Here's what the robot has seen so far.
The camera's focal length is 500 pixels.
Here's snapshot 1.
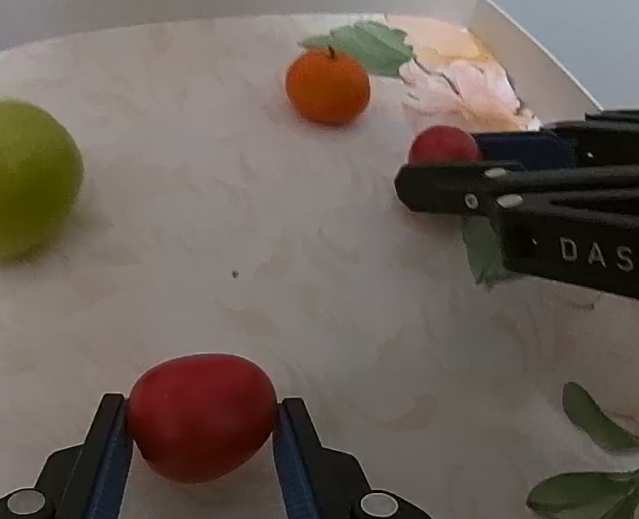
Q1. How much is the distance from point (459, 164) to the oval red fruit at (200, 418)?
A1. A string stretched from point (459, 164) to the oval red fruit at (200, 418) would measure 12.0 cm.

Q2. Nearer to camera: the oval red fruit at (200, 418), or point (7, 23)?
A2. Looking at the oval red fruit at (200, 418) and point (7, 23), what sits nearer the lens is the oval red fruit at (200, 418).

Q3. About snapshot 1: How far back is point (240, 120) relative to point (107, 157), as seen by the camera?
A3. Measured from the camera, point (240, 120) sits behind point (107, 157) by 2.9 cm.

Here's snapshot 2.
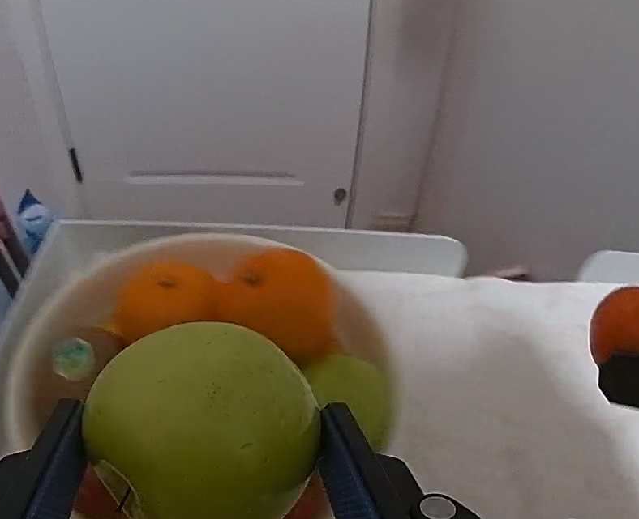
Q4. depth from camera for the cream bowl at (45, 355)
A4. Seen from the camera, the cream bowl at (45, 355) lies at a depth of 22.4 cm.

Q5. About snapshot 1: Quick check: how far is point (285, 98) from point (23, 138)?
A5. The actual distance between point (285, 98) and point (23, 138) is close to 13.4 cm.

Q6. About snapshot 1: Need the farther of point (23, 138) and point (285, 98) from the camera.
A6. Given point (23, 138) and point (285, 98), the farther one from the lens is point (285, 98).

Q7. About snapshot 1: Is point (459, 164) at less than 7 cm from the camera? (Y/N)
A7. N.

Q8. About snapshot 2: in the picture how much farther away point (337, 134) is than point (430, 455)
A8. The depth of point (337, 134) exceeds that of point (430, 455) by 98.4 cm.

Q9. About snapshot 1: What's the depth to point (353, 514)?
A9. Measured from the camera, point (353, 514) is 7.6 cm away.

